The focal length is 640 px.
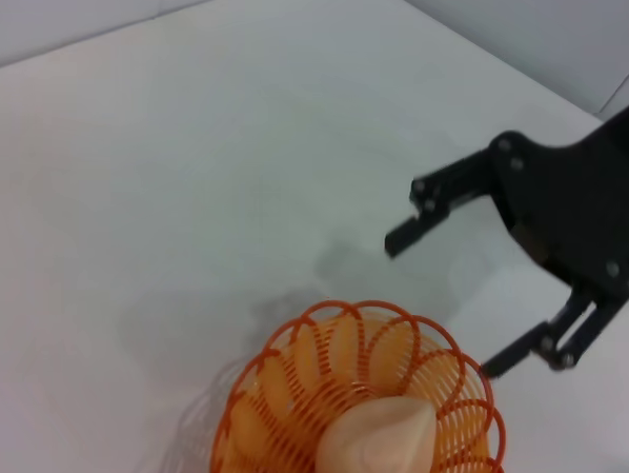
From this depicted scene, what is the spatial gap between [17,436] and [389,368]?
0.633ft

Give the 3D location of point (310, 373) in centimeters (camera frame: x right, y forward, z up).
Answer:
(-0.2, 33.7, -7.2)

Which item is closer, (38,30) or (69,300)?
(69,300)

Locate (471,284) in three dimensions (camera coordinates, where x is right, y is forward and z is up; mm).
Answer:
(119, 488, -37)

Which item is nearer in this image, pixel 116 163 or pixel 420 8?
pixel 116 163

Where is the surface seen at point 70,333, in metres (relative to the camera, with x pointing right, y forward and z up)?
(-0.125, 0.330, -0.050)

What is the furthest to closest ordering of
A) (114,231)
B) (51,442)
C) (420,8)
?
(420,8) → (114,231) → (51,442)

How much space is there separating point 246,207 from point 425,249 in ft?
0.476

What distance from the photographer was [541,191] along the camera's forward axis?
0.276 meters

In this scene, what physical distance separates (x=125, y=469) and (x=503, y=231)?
0.379m

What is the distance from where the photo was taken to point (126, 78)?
498 millimetres

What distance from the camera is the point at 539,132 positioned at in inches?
28.55

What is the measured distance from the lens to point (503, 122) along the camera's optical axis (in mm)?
707

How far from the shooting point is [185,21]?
0.594 meters

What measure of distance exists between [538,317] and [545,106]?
380mm

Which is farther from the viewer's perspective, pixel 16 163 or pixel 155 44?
pixel 155 44

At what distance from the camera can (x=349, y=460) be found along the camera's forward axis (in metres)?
0.299

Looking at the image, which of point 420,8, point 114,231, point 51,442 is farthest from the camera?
point 420,8

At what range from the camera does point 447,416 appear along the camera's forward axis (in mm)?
364

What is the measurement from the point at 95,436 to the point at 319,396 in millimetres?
111

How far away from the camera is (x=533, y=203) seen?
274 millimetres

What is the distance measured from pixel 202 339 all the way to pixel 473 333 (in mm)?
197

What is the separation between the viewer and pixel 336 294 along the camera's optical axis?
16.71 inches
